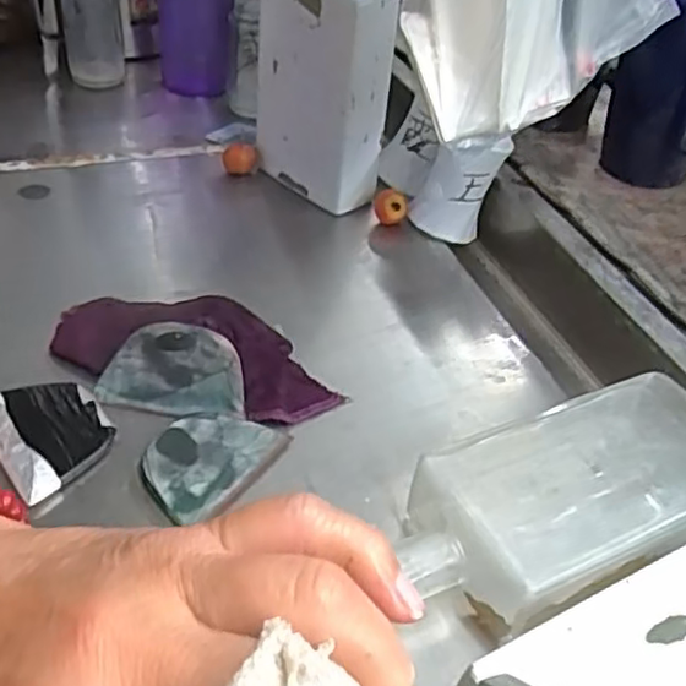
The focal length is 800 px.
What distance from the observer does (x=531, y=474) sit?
396mm

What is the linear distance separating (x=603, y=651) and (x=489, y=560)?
6.1 centimetres

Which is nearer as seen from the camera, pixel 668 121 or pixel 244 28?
pixel 668 121

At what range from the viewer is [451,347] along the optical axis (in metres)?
0.54

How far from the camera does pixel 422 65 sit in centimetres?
43.2

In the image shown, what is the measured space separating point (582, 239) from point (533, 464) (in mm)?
237

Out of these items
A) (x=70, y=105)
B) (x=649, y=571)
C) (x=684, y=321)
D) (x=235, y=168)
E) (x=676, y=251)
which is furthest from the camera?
(x=70, y=105)

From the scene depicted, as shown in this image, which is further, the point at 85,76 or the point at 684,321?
the point at 85,76

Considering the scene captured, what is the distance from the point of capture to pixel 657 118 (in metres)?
0.64

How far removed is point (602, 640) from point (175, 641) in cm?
23.0

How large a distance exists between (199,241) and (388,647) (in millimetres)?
483

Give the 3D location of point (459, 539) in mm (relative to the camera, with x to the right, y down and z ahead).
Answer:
(55, 93, 379)

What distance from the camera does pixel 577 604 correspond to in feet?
1.14

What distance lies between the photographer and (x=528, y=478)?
394 millimetres

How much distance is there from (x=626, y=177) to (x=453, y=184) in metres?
0.16

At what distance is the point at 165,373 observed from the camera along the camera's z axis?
0.47 m

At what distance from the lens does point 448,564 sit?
1.221 feet

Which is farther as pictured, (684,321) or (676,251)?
(676,251)

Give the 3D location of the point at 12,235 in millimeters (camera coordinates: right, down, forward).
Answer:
(-247, -80, 597)

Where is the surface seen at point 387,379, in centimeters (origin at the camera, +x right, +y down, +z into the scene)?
(2.8, 2.3, 50.9)

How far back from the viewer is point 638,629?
338 millimetres

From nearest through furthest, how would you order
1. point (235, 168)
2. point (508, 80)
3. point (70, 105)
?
point (508, 80) < point (235, 168) < point (70, 105)

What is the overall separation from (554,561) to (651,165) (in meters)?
0.42
